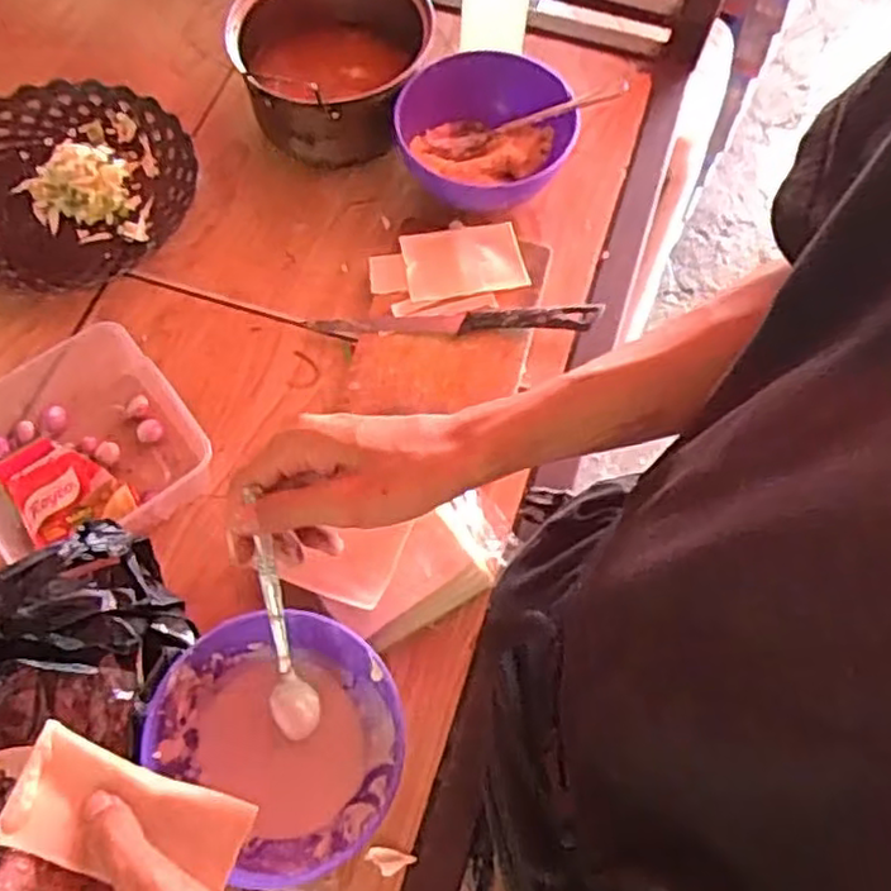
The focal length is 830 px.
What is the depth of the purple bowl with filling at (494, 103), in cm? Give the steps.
Opposite edges: (393, 130), (580, 130)
Real span ≈ 16.2 cm
Span in the image = 580 − 393 = 187 px
Depth = focal length × real span ÷ span in the image = 830 × 16.2 ÷ 187 = 71.9 cm
